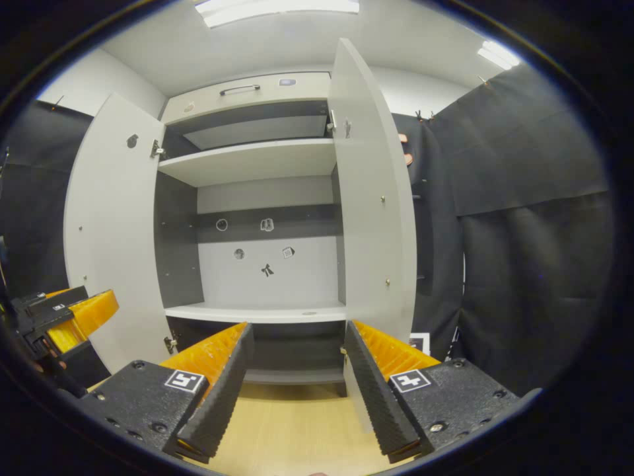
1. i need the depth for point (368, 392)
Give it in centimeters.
7.6 cm or so.
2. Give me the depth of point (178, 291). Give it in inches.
It's 19.2 in away.
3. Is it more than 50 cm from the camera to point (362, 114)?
nope
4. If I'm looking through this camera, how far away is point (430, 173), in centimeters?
Estimated at 97.3 cm.
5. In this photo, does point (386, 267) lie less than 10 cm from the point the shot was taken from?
nope
